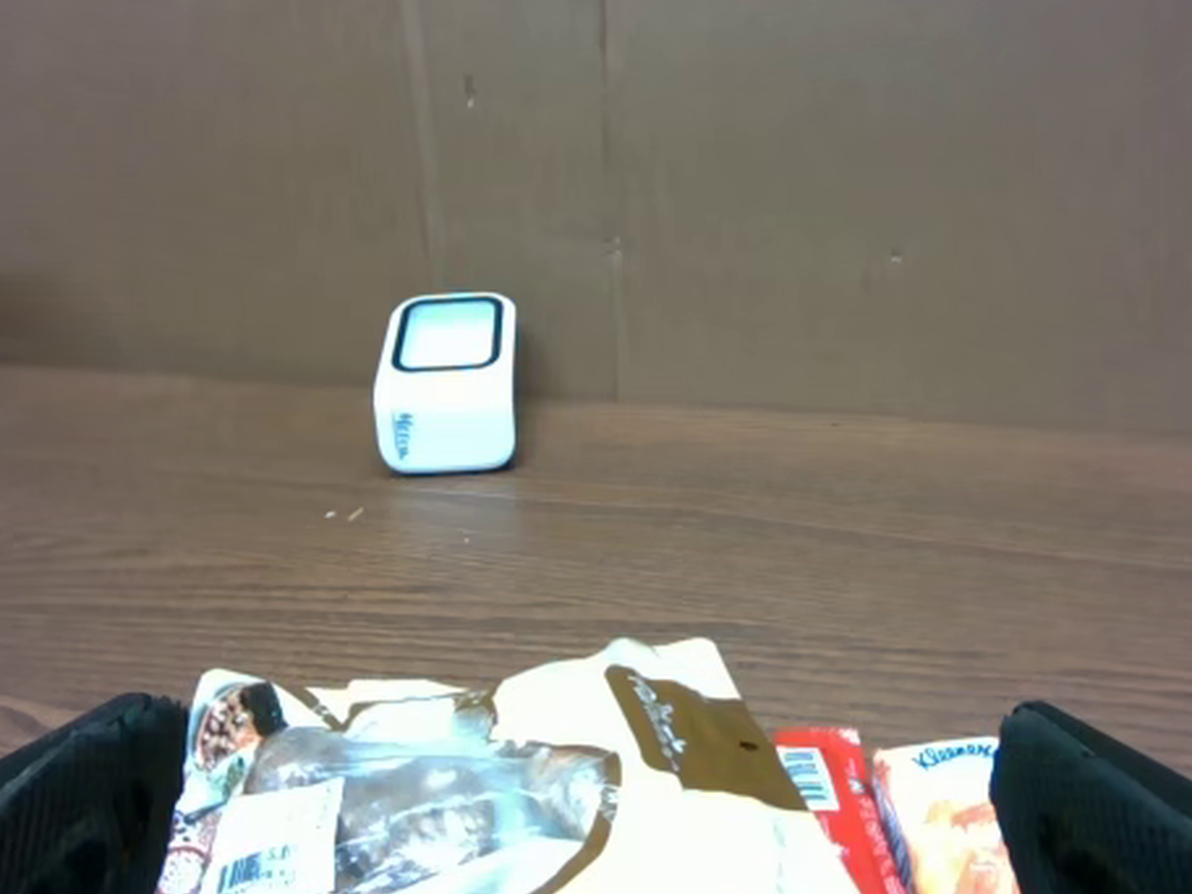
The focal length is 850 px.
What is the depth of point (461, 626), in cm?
41.4
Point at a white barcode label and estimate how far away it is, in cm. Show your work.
Position in the image: (803, 761)
Opposite edges: (797, 749), (828, 812)
Apparent size = √((828 - 797)² + (812 - 749)²) = 70 px
Actual size ≈ 2.7 cm
Distance = focal length · actual size / apparent size = 850 · 2.7 / 70 = 32.8 cm
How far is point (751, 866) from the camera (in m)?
0.256
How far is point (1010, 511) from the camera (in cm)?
48.8
